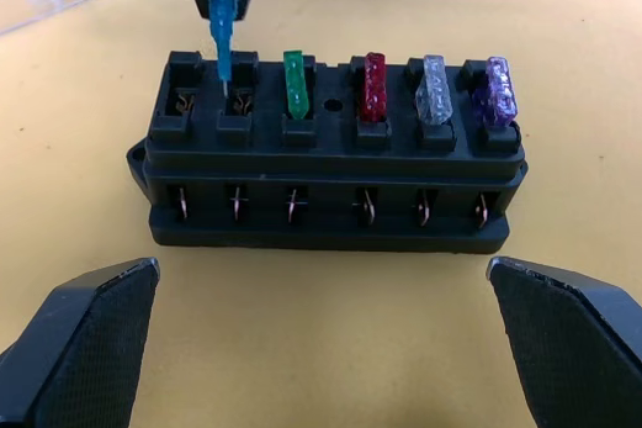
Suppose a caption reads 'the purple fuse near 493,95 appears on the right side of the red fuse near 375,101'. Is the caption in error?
no
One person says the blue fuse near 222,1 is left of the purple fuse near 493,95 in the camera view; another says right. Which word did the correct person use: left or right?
left
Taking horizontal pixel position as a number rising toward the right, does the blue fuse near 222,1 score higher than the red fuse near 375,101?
no
